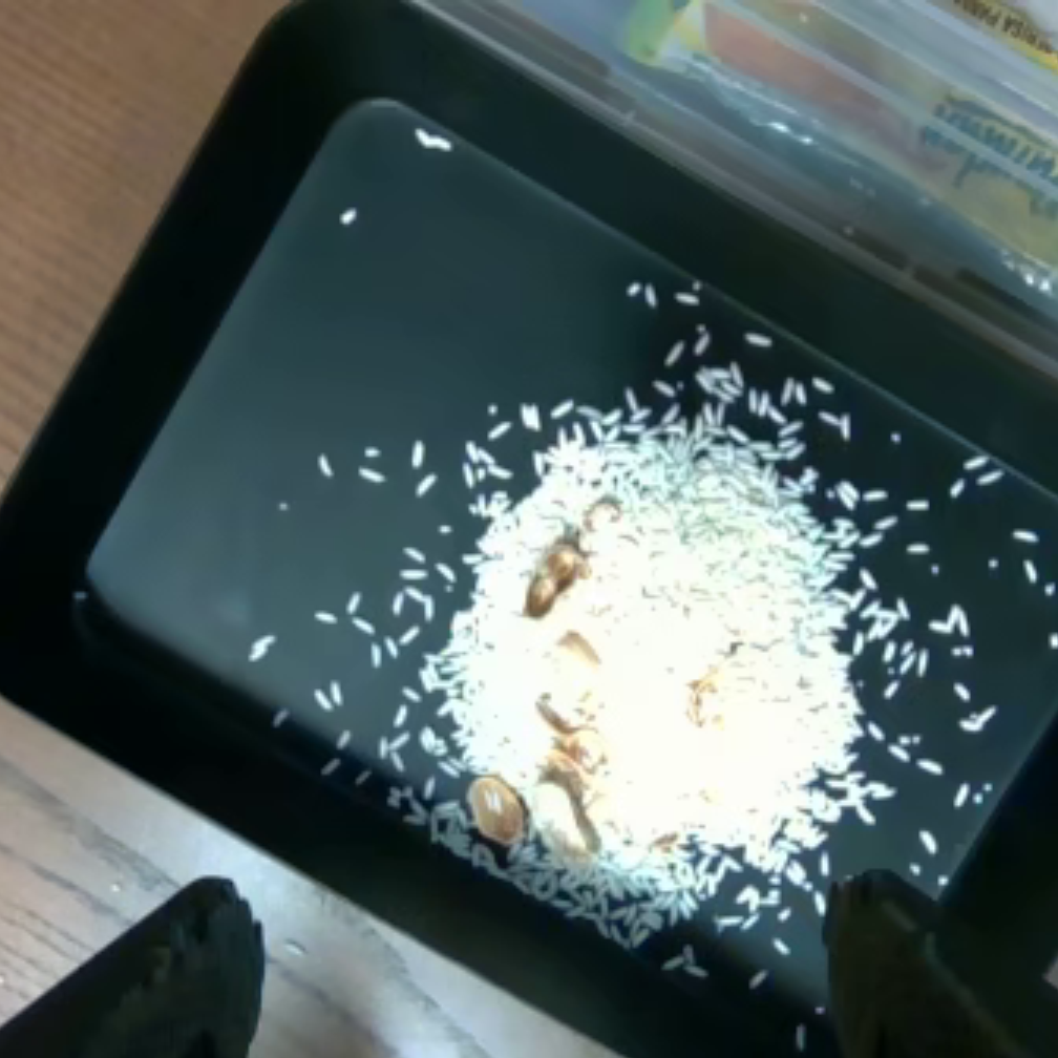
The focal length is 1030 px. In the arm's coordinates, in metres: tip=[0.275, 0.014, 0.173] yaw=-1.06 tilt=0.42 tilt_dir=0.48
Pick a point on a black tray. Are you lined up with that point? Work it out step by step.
Black tray: pixel (149, 562)
Where the gripper would land: (516, 669)
Gap right in the picture ≈ -0.099 m
Gap up in the picture ≈ 0.027 m
Picture right, in the arm's axes = (cos(yaw), sin(yaw)) = (cos(-1.06), sin(-1.06)) = (0.489, -0.872)
Picture up, in the arm's axes = (-sin(yaw), cos(yaw)) = (0.872, 0.489)
Move = gap right * picture right + gap up * picture up = -0.099 * (0.489, -0.872) + 0.027 * (0.872, 0.489) = (-0.025, 0.100) m
Goal = tip + move = (0.275, 0.014) + (-0.025, 0.100) = (0.250, 0.114) m
Length of the move = sqrt((-0.025)^2 + 0.100^2) = 0.103 m
Lined up (within 0.02 m)? 0.103 >= 0.02, so no
